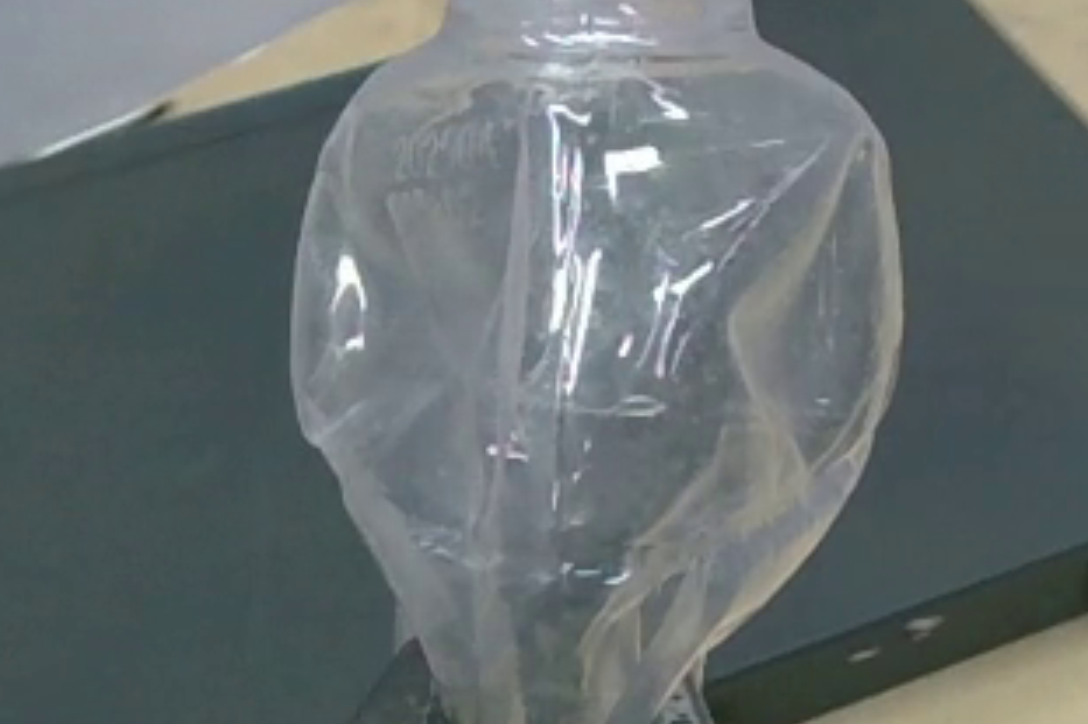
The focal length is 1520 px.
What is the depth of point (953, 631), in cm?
41.2
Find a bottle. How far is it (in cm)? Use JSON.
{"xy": [592, 313], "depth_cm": 10.8}
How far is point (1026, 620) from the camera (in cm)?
42.4
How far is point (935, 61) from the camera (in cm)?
53.8
